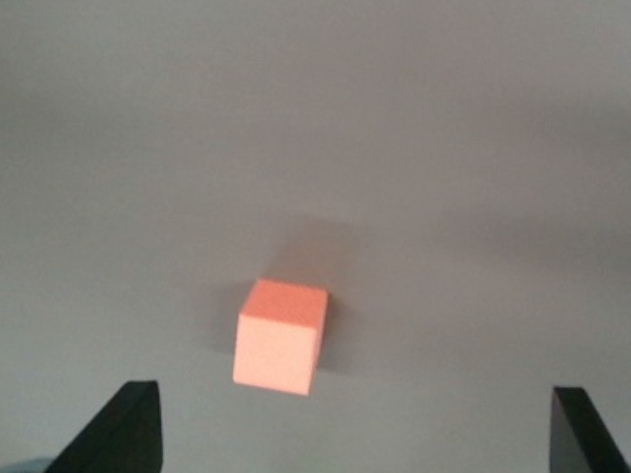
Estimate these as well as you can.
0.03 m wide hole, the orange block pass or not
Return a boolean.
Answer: false
